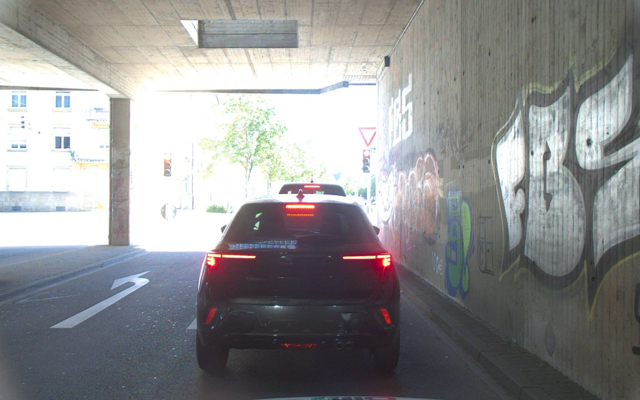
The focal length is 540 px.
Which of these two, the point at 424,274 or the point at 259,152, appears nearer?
the point at 424,274

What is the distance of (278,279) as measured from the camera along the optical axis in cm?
426

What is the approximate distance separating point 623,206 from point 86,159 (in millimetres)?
48978

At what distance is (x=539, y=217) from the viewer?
5.11 meters

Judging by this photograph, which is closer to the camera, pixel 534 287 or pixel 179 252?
pixel 534 287

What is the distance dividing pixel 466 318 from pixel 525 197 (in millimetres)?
1884

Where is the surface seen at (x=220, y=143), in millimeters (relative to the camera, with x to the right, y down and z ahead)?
(-10761, -5250, 55548)

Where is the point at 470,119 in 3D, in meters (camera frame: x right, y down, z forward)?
(1.94, -0.98, 7.18)

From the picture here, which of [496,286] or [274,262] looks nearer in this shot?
[274,262]

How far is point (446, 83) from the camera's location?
8.31 m

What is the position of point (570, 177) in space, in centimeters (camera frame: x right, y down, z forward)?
(204, -15, 446)

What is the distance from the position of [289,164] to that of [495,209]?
61.3 meters

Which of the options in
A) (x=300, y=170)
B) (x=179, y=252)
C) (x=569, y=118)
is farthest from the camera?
(x=300, y=170)

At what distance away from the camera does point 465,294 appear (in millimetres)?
7335

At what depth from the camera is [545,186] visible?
16.4ft

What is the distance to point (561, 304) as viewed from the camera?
4.65 m

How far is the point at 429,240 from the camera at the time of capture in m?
9.48

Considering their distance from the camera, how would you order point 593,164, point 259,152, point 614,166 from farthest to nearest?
point 259,152
point 593,164
point 614,166

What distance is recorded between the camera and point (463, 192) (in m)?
7.39

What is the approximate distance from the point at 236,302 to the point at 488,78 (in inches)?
160

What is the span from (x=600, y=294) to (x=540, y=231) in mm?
1039

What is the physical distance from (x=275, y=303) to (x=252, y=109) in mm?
50963

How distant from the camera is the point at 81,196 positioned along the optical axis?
4693 centimetres
